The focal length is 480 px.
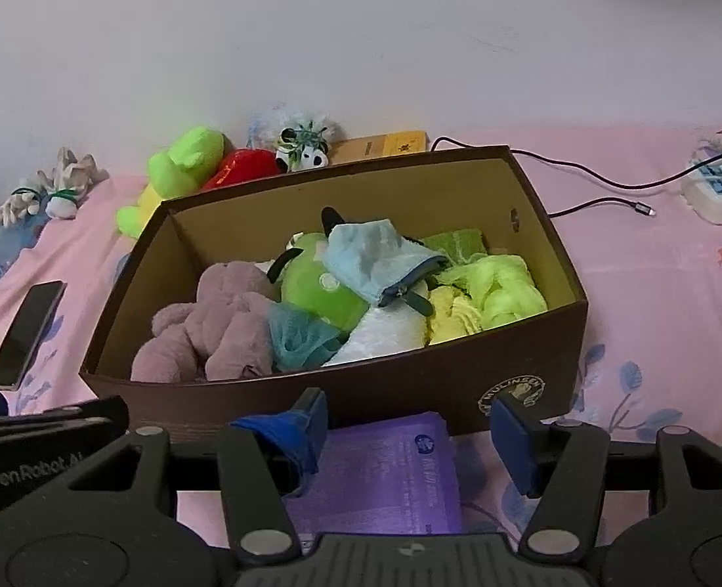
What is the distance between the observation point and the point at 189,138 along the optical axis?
61.3 cm

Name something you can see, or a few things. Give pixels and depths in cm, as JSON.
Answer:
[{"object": "box", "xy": [349, 397], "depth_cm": 26.3}, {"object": "pale blue pouch", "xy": [376, 259], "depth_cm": 35.9}, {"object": "purple packet", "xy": [387, 476], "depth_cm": 24.8}, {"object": "bed", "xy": [709, 327], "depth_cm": 33.2}]

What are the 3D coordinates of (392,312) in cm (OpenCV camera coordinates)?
(2.1, 1.3, 33.8)

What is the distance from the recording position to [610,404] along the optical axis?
1.021 feet

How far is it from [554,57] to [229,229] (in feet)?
1.48

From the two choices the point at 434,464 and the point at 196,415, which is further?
the point at 196,415

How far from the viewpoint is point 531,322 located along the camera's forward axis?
0.24 meters

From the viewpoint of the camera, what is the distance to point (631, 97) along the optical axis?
1.819 ft

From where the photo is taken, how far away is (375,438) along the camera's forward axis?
0.27 m

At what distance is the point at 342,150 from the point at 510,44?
26.6 centimetres

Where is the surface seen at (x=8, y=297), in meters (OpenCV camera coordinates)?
(-0.499, 0.009, 0.555)

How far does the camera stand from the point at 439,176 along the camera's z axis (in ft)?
1.34

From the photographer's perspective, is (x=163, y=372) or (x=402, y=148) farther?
(x=402, y=148)

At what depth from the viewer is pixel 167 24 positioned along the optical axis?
0.57m

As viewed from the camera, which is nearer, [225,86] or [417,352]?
[417,352]

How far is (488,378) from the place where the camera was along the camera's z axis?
26.9 centimetres

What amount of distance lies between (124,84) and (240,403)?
0.60 meters

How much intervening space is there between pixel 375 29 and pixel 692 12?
42.4 cm
